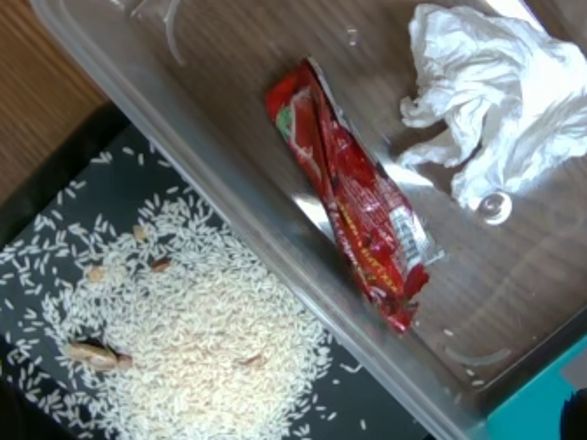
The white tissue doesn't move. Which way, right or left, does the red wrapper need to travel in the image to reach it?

right

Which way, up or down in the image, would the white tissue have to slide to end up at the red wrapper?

down

